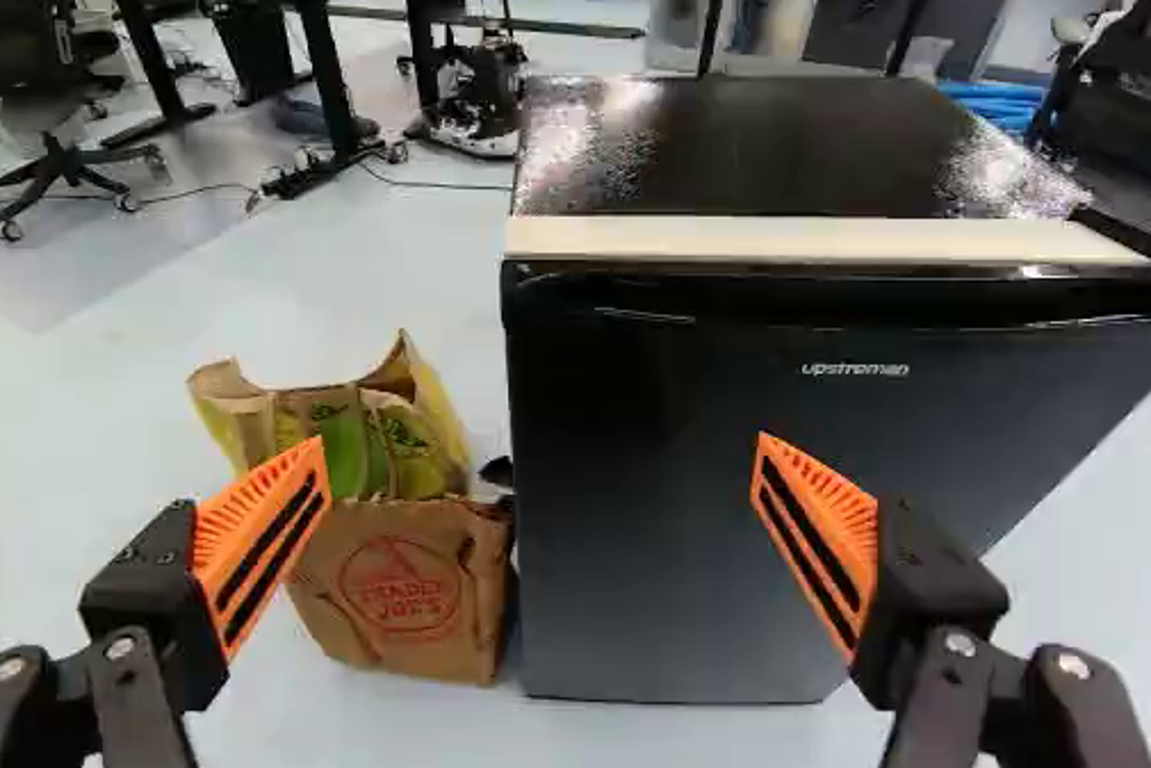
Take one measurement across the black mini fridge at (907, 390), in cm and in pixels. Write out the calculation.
True size ≈ 43.6 cm
Opposite edges: (509, 390), (1147, 390)
Size in pixels = 1147 - 509 = 638 px
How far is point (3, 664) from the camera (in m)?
0.100
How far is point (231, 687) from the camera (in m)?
0.840
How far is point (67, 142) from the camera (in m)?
2.354
